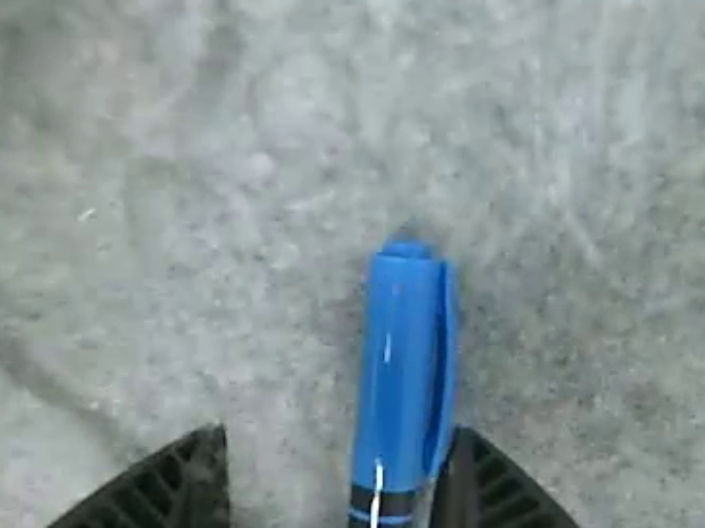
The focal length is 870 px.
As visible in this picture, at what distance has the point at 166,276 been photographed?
0.495 ft

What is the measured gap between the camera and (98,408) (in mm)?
153

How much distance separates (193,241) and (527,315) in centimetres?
5.9

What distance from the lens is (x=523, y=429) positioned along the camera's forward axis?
15.3 centimetres

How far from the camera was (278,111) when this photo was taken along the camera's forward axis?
5.86 inches

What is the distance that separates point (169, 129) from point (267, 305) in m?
0.034

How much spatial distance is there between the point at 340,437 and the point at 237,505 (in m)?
0.022

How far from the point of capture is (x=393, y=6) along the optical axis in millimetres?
148

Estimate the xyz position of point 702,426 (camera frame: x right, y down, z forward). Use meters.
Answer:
(0.060, 0.028, 0.153)

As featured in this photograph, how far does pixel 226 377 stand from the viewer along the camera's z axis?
0.152 metres

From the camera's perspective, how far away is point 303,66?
14.8 centimetres

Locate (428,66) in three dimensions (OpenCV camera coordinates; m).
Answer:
(0.012, -0.033, 0.149)

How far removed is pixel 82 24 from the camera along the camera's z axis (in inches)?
5.82

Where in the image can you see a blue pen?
(404, 375)
